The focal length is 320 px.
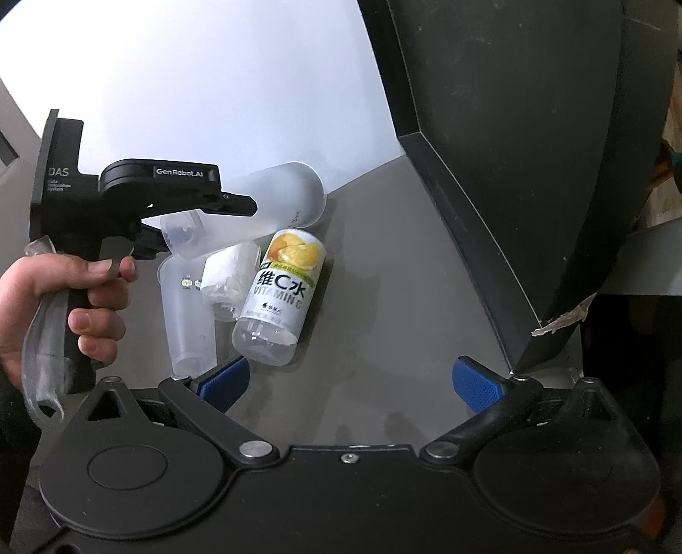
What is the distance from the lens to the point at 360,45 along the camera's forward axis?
0.31 meters

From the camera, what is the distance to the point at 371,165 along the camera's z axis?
0.43m

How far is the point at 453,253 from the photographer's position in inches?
10.91

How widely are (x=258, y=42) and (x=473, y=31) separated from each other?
0.27m

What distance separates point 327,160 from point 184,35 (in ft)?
0.88

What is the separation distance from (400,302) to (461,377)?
0.513ft

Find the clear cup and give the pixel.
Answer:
(188, 320)

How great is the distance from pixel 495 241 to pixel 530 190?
9.1 cm

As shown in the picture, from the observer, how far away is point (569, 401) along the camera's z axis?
71 millimetres

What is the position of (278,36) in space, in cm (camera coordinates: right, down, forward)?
(-9.0, -28.3, 28.8)

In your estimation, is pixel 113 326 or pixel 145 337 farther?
pixel 145 337

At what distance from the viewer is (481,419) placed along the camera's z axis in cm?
6.8

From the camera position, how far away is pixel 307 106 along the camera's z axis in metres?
0.36

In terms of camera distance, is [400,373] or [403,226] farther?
[403,226]

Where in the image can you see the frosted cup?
(281, 196)

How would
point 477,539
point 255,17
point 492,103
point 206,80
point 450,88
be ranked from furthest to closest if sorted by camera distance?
point 206,80 → point 255,17 → point 450,88 → point 492,103 → point 477,539

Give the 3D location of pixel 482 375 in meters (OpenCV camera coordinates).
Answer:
(0.045, 0.034, 0.104)

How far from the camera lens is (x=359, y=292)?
0.30 meters

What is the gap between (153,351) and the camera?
0.35 m
